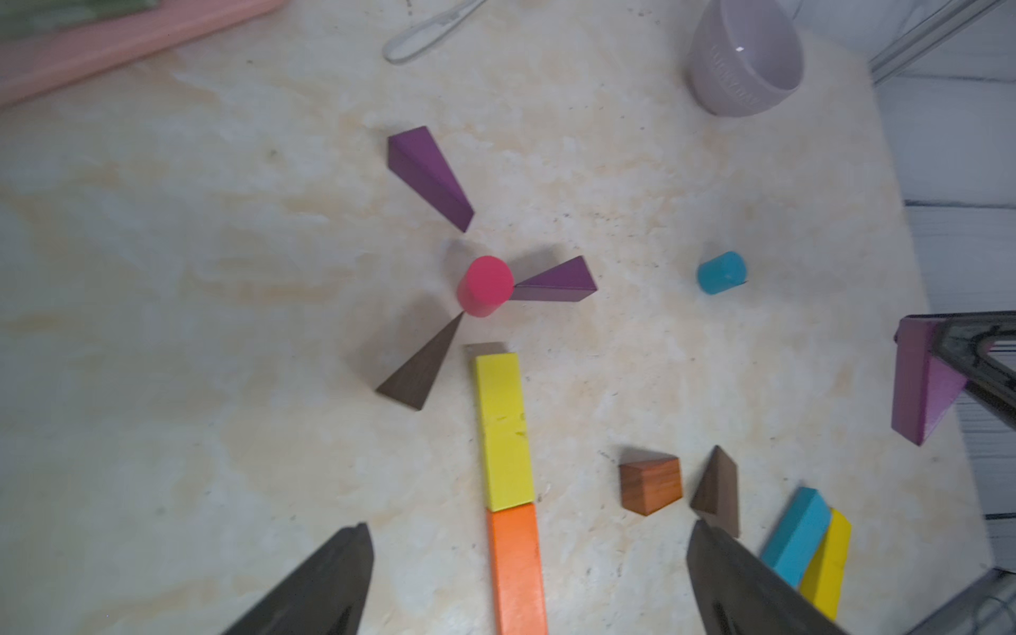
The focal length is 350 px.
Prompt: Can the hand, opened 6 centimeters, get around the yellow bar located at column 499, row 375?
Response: yes

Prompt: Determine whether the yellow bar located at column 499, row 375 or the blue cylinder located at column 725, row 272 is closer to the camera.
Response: the yellow bar

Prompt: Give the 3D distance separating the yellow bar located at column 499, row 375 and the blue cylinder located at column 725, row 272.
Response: 21.5 centimeters

